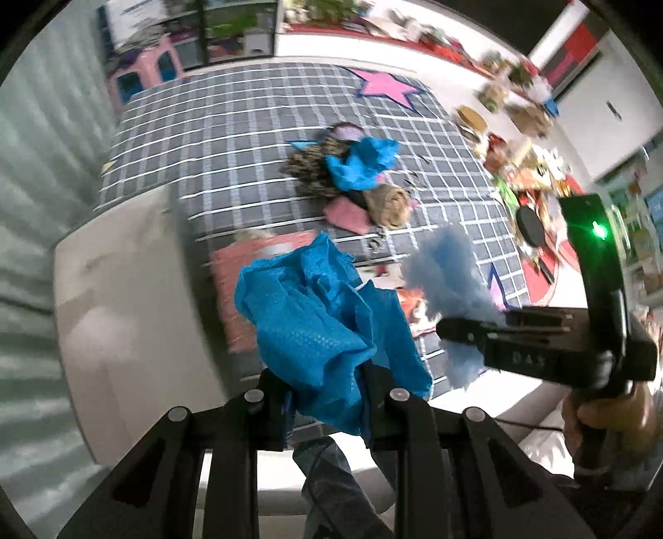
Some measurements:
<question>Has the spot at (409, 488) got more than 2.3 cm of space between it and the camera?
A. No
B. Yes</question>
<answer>B.</answer>
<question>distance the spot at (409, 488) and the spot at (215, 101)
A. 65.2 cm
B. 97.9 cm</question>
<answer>A.</answer>
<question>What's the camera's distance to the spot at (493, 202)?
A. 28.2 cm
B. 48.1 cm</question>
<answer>B.</answer>
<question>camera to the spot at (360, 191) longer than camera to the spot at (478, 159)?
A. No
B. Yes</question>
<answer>A.</answer>
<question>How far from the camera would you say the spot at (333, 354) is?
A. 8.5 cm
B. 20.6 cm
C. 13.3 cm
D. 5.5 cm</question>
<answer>A.</answer>
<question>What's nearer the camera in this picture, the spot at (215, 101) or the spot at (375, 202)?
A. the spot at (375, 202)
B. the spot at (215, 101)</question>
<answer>A.</answer>
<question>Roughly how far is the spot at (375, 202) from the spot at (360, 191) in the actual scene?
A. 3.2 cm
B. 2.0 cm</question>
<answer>A.</answer>
